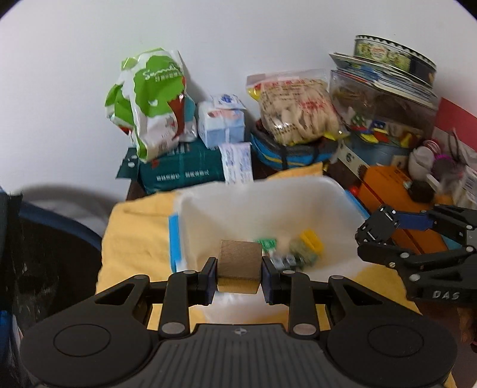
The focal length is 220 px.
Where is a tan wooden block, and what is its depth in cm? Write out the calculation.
Location: (239, 264)
Endpoints: (237, 292), (241, 241)
Apparent span = √((241 − 237)² + (292 − 241)²) = 51 px
True span ≈ 3.5 cm
Distance = focal length × true span / apparent span = 220 × 3.5 / 51 = 15.1 cm
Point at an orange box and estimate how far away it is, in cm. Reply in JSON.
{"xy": [381, 186], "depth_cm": 48.1}
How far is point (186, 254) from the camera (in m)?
0.260
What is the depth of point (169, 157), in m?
0.517
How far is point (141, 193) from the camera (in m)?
0.551
